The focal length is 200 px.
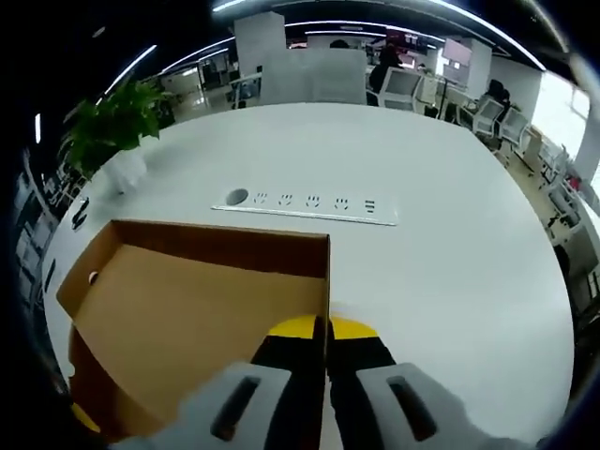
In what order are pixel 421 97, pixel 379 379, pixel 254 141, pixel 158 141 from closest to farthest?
pixel 379 379 → pixel 254 141 → pixel 158 141 → pixel 421 97

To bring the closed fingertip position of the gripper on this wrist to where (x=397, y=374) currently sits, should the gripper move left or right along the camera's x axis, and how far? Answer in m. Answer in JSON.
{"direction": "right", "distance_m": 0.019}

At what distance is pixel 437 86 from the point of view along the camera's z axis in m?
2.824

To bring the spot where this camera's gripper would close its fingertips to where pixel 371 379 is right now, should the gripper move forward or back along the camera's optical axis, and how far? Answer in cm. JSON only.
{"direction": "back", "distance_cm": 7.4}

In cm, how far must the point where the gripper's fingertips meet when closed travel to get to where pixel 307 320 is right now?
3.1

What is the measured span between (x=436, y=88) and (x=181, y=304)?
4982 millimetres

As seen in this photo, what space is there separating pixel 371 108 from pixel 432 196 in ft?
1.710

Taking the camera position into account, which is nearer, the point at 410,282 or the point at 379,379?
the point at 379,379

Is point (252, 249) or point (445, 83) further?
point (445, 83)

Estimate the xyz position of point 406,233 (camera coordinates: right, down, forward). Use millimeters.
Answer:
(124, 7, 252)

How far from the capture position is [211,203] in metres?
0.306

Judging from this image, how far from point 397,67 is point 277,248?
6.794 feet

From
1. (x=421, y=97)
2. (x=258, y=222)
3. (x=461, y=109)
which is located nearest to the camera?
(x=258, y=222)

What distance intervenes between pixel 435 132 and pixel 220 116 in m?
0.843

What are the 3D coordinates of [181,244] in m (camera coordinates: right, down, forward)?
(-0.132, 0.015, 0.160)

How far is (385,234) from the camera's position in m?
0.253

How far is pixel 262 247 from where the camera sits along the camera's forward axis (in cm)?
14.7

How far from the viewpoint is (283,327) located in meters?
0.094

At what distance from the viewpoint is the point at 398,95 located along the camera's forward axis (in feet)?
5.316

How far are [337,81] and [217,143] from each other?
558 millimetres

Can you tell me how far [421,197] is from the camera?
29.9 cm

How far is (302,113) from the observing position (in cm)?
58.0

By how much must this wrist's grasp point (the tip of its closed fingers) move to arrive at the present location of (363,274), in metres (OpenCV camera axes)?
(0.043, -0.003, 0.090)

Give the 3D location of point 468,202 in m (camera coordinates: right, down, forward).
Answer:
(0.290, -0.051, 0.292)

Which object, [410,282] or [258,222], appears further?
[258,222]

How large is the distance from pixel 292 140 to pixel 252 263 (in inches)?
14.69

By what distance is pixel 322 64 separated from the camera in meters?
0.622
